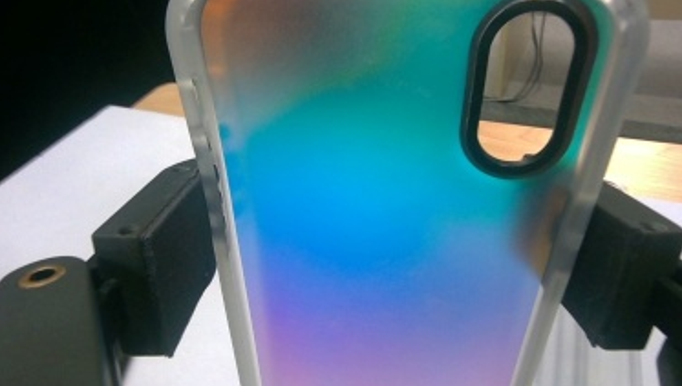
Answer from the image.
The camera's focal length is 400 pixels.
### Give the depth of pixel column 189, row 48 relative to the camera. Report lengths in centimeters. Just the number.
7.0

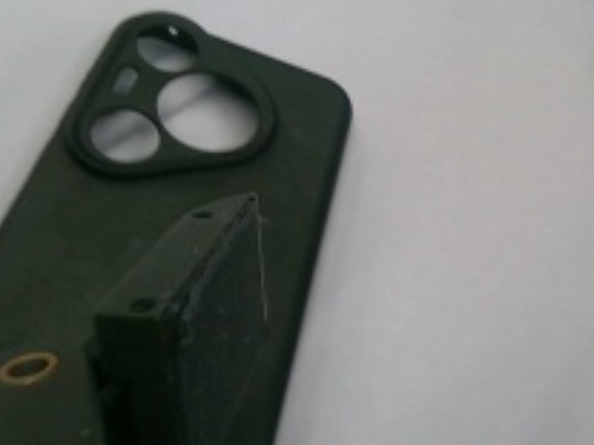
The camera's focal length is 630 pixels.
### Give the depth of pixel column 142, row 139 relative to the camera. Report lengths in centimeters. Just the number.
18.8

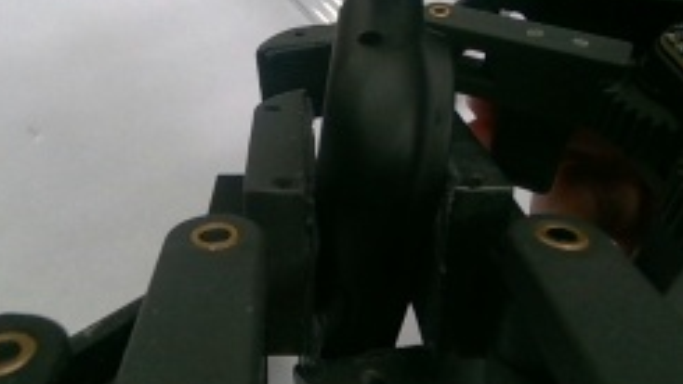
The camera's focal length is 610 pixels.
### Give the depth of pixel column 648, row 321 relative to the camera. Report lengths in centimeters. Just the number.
6.0

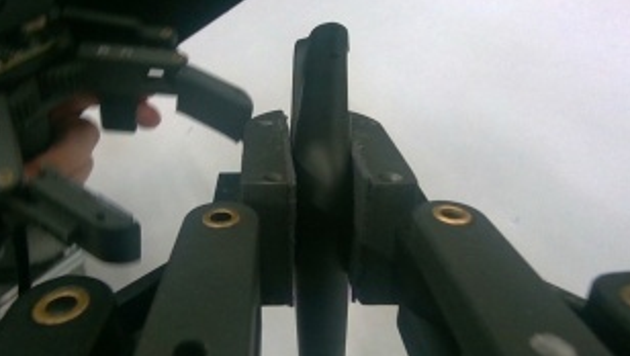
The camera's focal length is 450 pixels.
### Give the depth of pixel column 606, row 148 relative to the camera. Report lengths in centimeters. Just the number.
26.6

